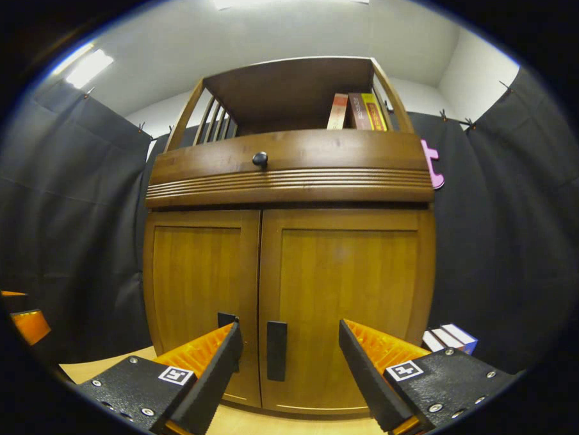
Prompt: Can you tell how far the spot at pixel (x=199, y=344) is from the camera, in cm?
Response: around 10.0 centimeters

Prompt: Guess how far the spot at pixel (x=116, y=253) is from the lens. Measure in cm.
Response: around 75.8 centimeters

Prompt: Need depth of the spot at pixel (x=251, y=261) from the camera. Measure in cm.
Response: around 32.4 centimeters

